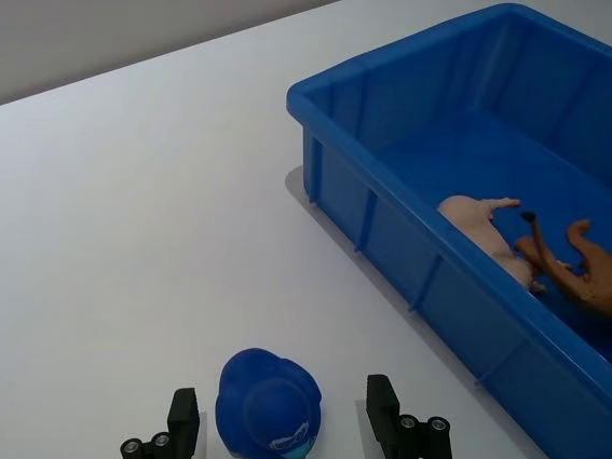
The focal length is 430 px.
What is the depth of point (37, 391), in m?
0.21
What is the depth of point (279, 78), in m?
0.36
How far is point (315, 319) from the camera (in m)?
0.23
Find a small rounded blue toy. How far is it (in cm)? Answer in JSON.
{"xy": [267, 415], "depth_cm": 16.0}
